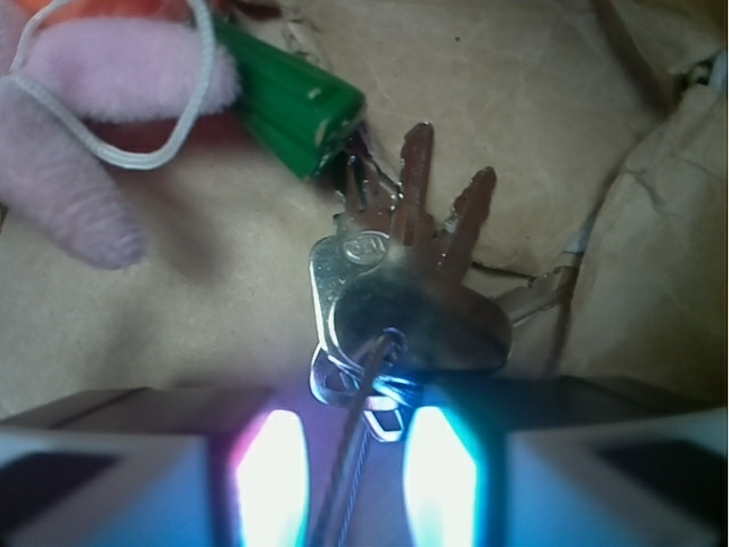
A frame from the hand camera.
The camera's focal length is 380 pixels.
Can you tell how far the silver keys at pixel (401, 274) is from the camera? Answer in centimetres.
6.9 cm
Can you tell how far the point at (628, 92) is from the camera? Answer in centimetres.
7.8 cm
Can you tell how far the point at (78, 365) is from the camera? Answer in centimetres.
6.8 cm
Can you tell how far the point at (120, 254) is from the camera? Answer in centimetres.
4.8 cm
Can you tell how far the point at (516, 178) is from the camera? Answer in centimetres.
7.8 cm
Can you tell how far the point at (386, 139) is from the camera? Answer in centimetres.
7.6 cm
